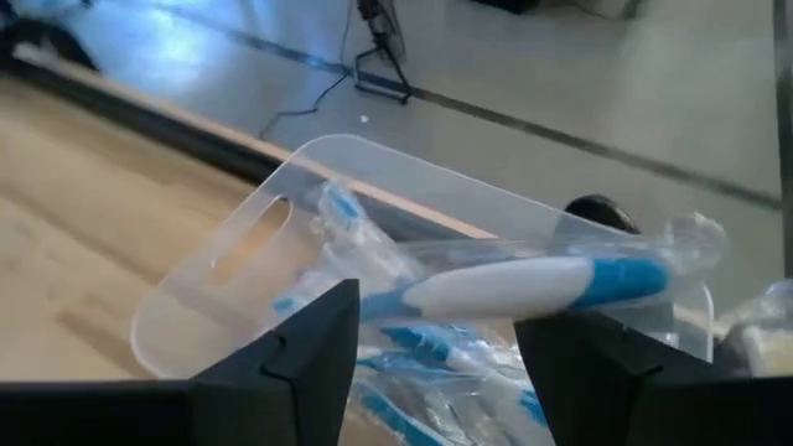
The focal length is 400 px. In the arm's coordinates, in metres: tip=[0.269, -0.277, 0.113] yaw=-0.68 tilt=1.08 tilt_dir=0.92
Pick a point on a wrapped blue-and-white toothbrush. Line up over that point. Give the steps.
Wrapped blue-and-white toothbrush: at (521, 288)
Spot straight below the gripper: (440, 365)
Offset right in the picture: about 0.013 m
Offset up in the picture: about -0.016 m, after correcting for the viewing angle (in raw pixels, the point is above the landing spot)
Picture right, in the arm's axes = (cos(yaw), sin(yaw)) = (cos(-0.68), sin(-0.68)) = (0.778, -0.629)
Picture up, in the arm's axes = (-sin(yaw), cos(yaw)) = (0.629, 0.778)
Move = offset right * picture right + offset up * picture up = 0.013 * (0.778, -0.629) + (-0.016) * (0.629, 0.778) = (0.000, -0.021) m
New position = tip + move = (0.269, -0.277) + (0.000, -0.021) = (0.269, -0.298) m
Length of the move = sqrt(0.000^2 + (-0.021)^2) = 0.021 m
Lined up to begin with (within 0.02 m)? 0.021 >= 0.02, so no
